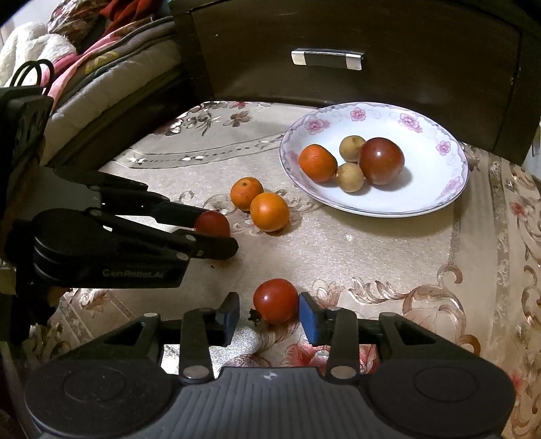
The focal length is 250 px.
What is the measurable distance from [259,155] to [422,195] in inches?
7.19

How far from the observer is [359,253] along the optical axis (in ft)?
0.60

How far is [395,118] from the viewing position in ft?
0.80

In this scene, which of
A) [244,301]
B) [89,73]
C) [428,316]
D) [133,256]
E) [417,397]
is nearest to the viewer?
[417,397]

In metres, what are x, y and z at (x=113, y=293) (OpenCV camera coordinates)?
(-0.154, 0.053, 0.203)

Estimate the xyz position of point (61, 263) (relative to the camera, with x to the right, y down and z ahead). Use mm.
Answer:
(-94, 11, 82)

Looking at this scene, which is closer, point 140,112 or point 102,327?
point 102,327

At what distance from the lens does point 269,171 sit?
0.26 metres

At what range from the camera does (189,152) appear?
1.040ft

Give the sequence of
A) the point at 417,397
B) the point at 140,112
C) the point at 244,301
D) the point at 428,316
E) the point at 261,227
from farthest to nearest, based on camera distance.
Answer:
the point at 140,112
the point at 261,227
the point at 244,301
the point at 428,316
the point at 417,397

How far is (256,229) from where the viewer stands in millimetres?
218

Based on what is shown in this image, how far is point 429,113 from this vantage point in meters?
0.23

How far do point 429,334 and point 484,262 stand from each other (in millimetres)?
146

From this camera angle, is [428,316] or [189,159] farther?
[189,159]

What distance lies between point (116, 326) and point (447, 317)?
0.866 feet

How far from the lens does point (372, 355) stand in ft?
0.42

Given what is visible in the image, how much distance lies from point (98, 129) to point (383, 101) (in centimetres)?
42.5

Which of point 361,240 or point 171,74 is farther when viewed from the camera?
point 171,74

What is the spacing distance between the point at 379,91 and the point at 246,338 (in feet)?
1.00

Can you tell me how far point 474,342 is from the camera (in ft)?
0.39

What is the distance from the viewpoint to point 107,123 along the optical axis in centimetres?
31.4

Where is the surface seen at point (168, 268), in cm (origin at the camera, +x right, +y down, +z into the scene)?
(-5.6, 1.6, 12.5)

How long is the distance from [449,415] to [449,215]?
200 mm
